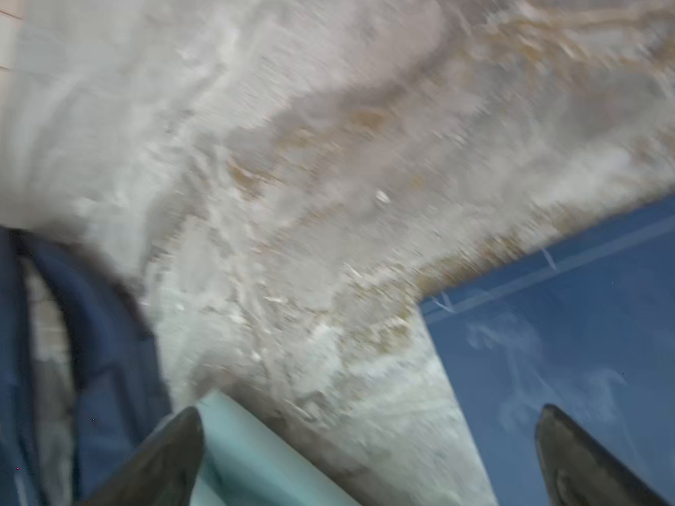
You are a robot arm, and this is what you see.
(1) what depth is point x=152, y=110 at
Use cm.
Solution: 29.1
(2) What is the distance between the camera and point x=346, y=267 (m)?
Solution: 0.205
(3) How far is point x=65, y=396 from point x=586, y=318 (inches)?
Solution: 14.2
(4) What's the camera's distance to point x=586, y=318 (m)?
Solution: 0.136
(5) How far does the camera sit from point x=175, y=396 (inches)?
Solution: 12.3
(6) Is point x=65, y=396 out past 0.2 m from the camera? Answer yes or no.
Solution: yes
